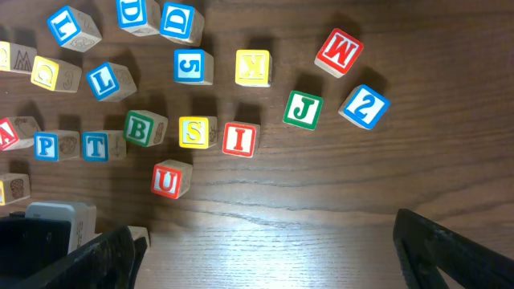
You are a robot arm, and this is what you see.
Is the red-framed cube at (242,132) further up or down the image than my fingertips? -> up
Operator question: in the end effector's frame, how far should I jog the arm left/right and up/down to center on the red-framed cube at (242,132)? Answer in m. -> left by 0.013 metres, then down by 0.021 metres
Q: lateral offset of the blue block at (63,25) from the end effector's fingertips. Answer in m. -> left by 0.195 metres
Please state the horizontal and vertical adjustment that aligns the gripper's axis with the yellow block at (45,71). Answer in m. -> left by 0.221 metres, then up by 0.028 metres
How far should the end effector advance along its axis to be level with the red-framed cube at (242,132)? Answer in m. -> 0.155 metres
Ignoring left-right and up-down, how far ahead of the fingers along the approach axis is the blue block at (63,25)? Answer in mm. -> 214 millimetres
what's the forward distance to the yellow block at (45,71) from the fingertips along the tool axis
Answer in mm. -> 204 millimetres
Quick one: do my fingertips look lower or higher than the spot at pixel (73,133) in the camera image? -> lower
